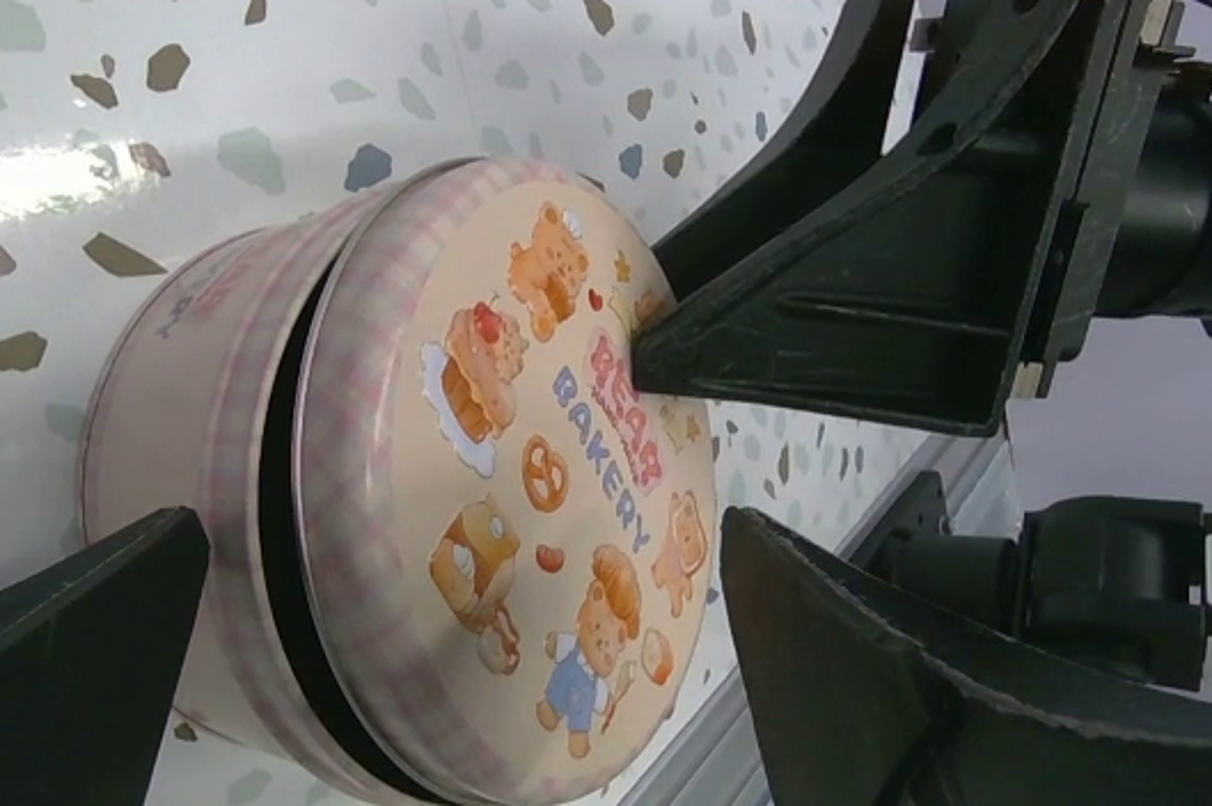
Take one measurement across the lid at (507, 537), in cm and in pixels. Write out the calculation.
Real span ≈ 12.0 cm
Edges: (481, 161), (527, 803)
Apparent span = √((527 − 481)² + (803 − 161)²) = 644 px
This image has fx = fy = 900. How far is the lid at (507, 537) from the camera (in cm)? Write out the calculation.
Depth = focal length × real span ÷ apparent span = 900 × 12.0 ÷ 644 = 16.8 cm
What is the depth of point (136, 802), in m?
0.12
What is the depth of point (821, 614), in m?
0.10
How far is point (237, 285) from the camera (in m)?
0.17
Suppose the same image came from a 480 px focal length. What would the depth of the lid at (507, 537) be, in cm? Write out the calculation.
Depth = focal length × real span ÷ apparent span = 480 × 12.0 ÷ 644 = 8.9 cm
